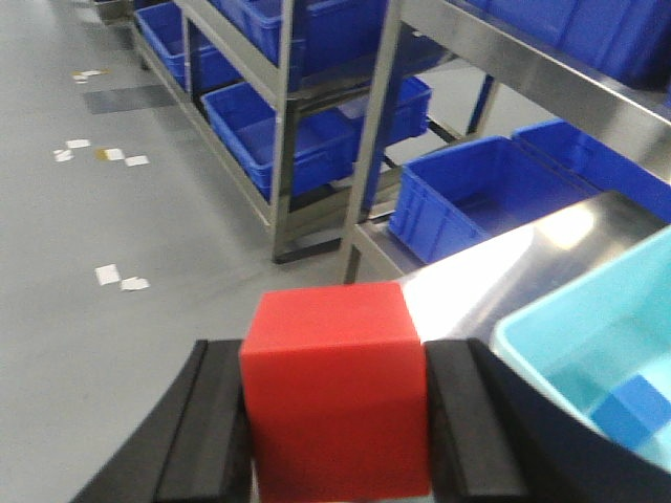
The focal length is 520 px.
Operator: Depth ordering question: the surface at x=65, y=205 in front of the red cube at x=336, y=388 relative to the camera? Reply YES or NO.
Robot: NO
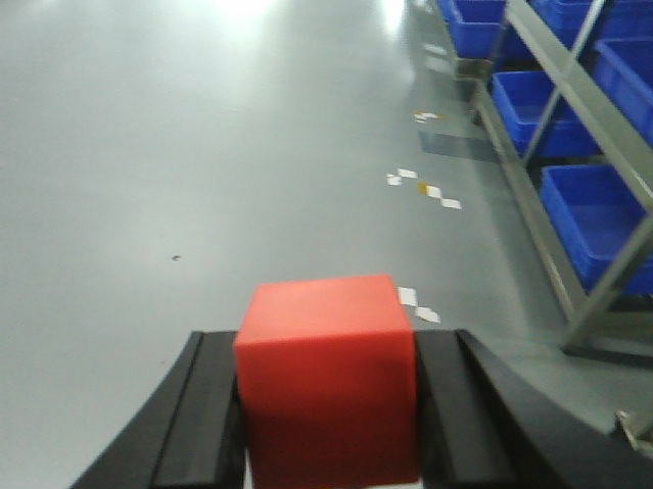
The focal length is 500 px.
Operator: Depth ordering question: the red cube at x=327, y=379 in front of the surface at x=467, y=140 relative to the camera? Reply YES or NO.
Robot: YES
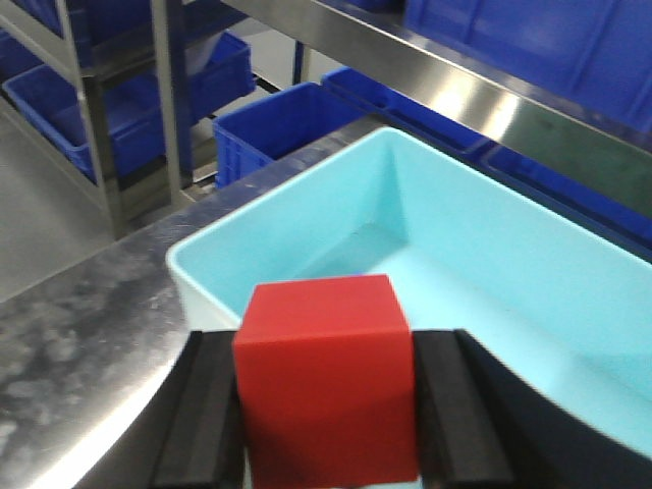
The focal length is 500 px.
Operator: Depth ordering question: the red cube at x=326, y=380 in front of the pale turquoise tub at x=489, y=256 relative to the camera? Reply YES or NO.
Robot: YES
